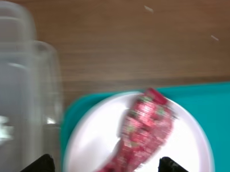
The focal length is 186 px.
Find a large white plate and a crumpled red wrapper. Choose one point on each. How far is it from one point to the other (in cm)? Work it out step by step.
Large white plate: at (192, 149), depth ≈ 24.9 cm
Crumpled red wrapper: at (143, 135), depth ≈ 22.7 cm
Difference in the image plane ≈ 7.4 cm
Depth difference = 24.9 - 22.7 = 2.2 cm
Straight-line distance = √(difference in the image plane² + depth difference²) = √(7.4² + 2.2²) = 7.7 cm
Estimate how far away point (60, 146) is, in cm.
23.6
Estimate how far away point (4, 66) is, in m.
0.248
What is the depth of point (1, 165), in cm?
22.6
